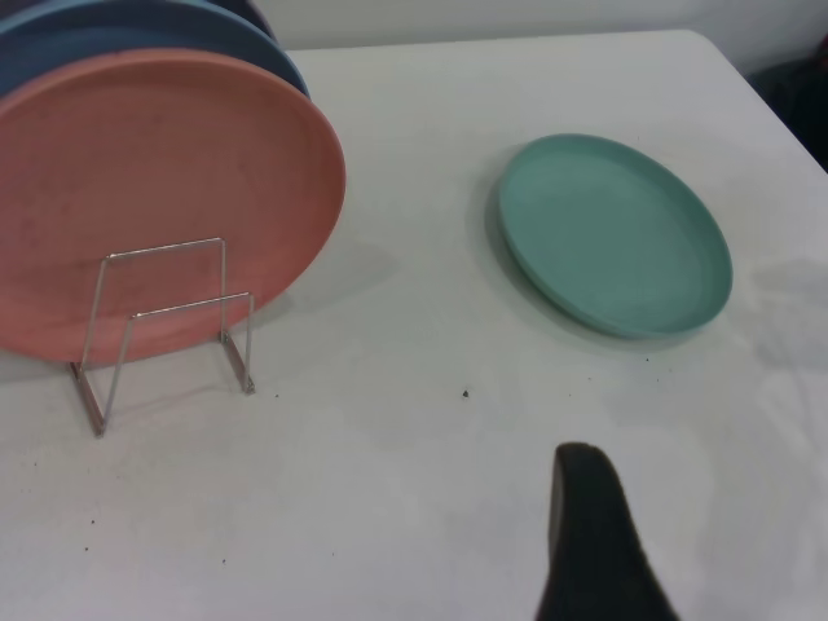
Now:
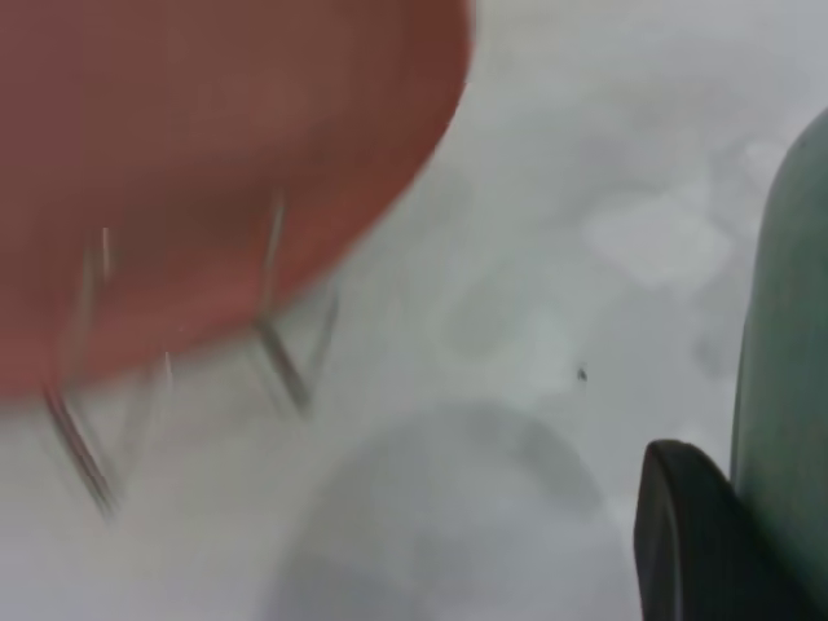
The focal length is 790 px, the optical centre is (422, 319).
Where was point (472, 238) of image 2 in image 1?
[394, 293]
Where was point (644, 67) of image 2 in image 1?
[552, 187]
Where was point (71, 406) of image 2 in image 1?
[87, 372]
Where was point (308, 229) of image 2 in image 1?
[260, 266]
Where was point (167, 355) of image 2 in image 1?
[156, 345]
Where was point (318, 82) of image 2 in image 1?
[258, 161]
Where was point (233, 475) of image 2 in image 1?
[191, 429]
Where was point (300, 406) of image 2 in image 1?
[247, 390]
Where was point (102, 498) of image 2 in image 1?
[99, 432]
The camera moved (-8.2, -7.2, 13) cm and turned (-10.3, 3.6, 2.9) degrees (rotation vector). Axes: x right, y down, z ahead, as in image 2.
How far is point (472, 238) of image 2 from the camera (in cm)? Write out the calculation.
In image 1: (394, 293)
Lens distortion: small
With the camera's turn undone = (394, 293) rotated by (10.3, -3.6, -2.9) degrees = (338, 151)
Disparity in x = 338 - 472 = -134 px
Pixels from centre = 338 - 422 = -84 px
Depth = (focal length * move right - pixels from centre * move ahead) / disparity = (790 * (-8.2) - (-84) * 13) / (-134) = (-6478 - (-1092)) / (-134) = -5386 / (-134) = 40.2 cm
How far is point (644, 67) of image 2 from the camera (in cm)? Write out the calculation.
In image 1: (552, 187)
Lens distortion: small
With the camera's turn undone = (552, 187) rotated by (10.3, -3.6, -2.9) degrees = (496, 31)
Disparity in x = 496 - 644 = -148 px
Pixels from centre = 496 - 422 = 74 px
Depth = (focal length * move right - pixels from centre * move ahead) / disparity = (790 * (-8.2) - 74 * 13) / (-148) = (-6478 - 962) / (-148) = -7440 / (-148) = 50.3 cm
